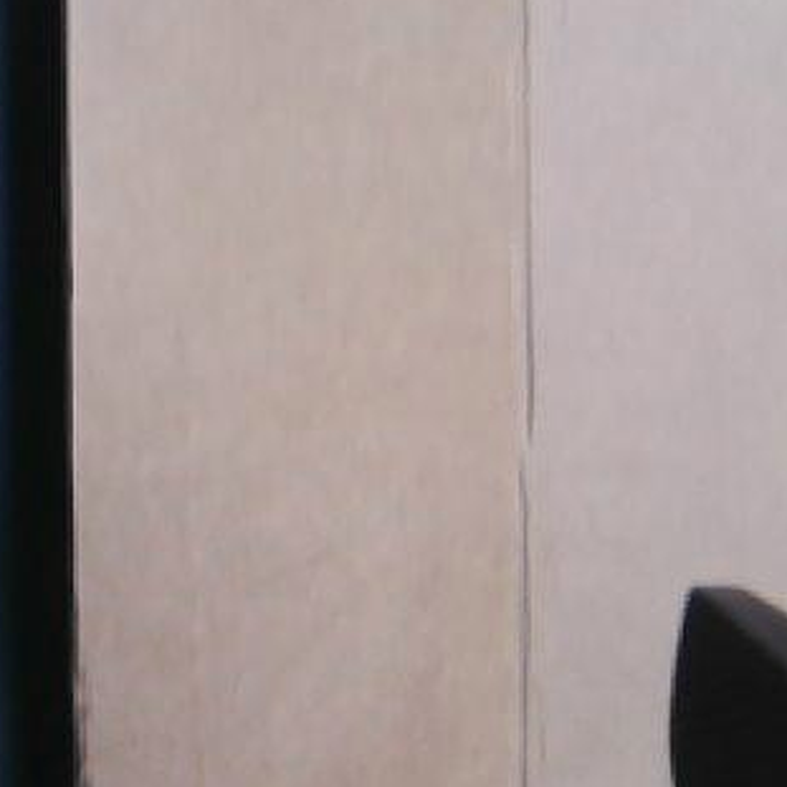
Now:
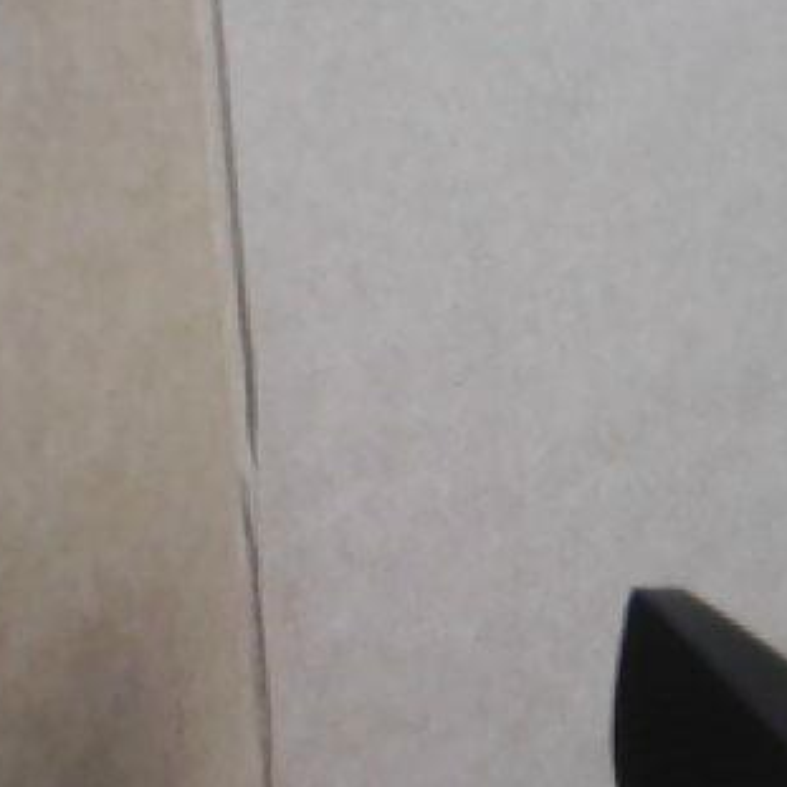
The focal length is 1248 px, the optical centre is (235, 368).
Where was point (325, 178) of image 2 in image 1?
[608, 278]
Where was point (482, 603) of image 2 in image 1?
hidden
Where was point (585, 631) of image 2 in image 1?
out of view
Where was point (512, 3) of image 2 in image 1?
[757, 186]
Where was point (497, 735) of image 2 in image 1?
hidden
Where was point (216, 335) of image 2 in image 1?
[523, 365]
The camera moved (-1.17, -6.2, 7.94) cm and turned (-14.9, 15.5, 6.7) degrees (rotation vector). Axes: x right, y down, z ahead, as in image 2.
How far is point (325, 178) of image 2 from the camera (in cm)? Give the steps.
In image 1: (608, 278)
Lens distortion: small
With the camera's turn undone = (608, 278) rotated by (14.9, -15.5, -6.7) degrees = (237, -77)
Parallax in y = -77 - 178 = -255 px
Pixels from centre = -77 - 368 = -445 px
Depth = (focal length * move down - pixels from centre * move ahead) / parallax = (1248 * (-6.2) - (-445) * 7.94) / (-255) = (-7737.6 - (-3533.3)) / (-255) = -4204.3 / (-255) = 16.5 cm
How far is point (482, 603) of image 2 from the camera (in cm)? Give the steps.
In image 1: hidden, so can't triangulate
Estimated depth: about 20.2 cm
